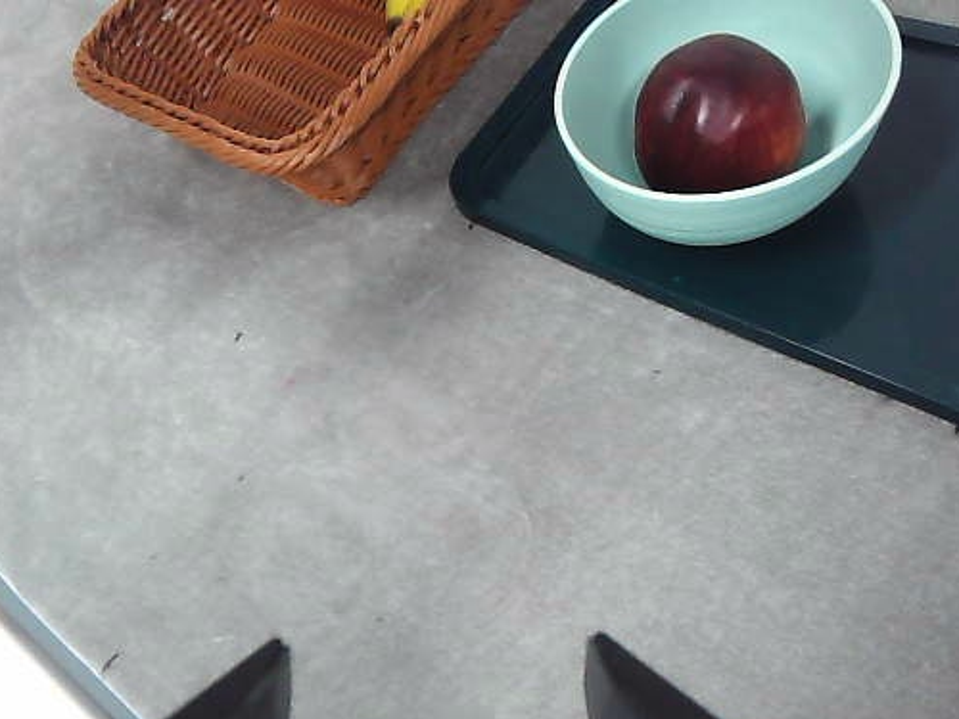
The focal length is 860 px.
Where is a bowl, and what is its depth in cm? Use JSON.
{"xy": [842, 52], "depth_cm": 32.4}
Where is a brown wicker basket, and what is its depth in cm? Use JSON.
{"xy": [300, 91], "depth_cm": 46.7}
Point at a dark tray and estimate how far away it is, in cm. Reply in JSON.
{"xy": [898, 288], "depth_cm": 31.8}
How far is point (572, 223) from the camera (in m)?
0.379
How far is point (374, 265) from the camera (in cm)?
40.7
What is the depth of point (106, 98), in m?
0.431
